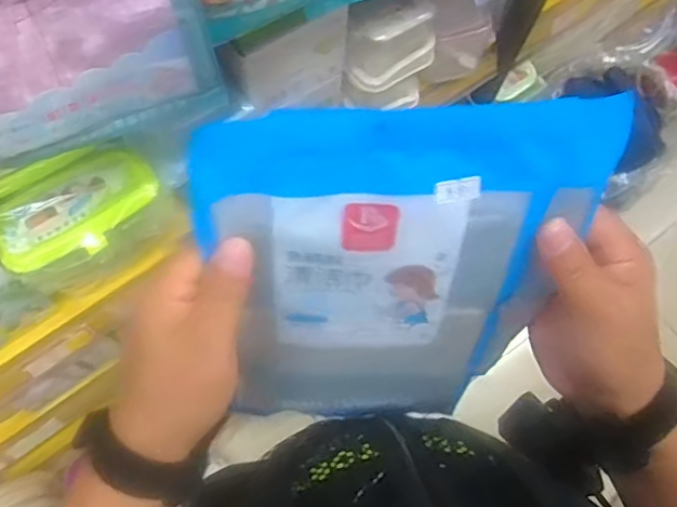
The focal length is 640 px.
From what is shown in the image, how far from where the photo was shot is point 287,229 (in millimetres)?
310

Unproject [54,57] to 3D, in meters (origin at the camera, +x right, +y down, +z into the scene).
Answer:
(-0.183, -0.126, 0.405)

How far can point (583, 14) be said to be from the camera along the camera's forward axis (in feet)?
3.60

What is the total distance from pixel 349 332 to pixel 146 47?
0.767ft

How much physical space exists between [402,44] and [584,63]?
539 millimetres

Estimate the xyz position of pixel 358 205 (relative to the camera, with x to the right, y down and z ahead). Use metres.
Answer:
(0.009, -0.022, 0.301)

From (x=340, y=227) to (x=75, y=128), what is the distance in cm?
25.9

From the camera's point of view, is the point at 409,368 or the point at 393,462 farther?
the point at 409,368

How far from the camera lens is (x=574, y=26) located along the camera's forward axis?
1116 millimetres

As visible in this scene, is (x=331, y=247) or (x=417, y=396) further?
(x=417, y=396)

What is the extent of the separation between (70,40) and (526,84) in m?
0.93

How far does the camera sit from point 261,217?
30.2cm

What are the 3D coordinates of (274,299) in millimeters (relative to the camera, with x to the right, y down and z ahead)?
(-36, 26, 352)

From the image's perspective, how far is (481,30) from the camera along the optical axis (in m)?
0.81

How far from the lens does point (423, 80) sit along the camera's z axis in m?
0.88

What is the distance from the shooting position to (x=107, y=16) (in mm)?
390

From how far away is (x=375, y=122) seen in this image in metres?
0.27

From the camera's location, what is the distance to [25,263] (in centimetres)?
61.7

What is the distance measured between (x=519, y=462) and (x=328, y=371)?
0.469ft

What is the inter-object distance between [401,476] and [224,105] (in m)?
0.45

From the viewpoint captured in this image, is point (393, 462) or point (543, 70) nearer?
point (393, 462)

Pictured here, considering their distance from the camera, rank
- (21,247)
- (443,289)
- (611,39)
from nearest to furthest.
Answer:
(443,289)
(21,247)
(611,39)

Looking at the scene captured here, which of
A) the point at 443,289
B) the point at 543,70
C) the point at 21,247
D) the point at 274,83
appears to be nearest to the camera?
the point at 443,289
